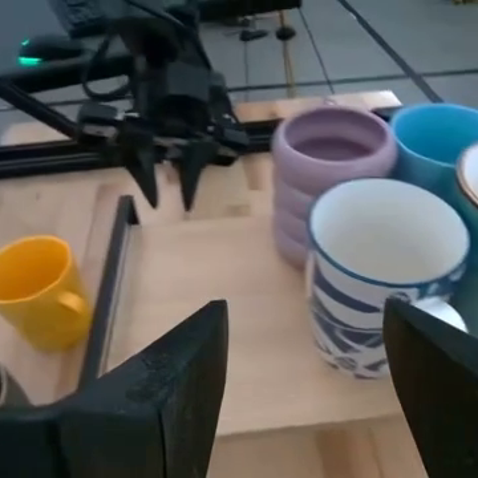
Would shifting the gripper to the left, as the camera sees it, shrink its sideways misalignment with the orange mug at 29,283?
yes
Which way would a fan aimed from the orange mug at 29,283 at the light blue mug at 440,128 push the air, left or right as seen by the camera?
right
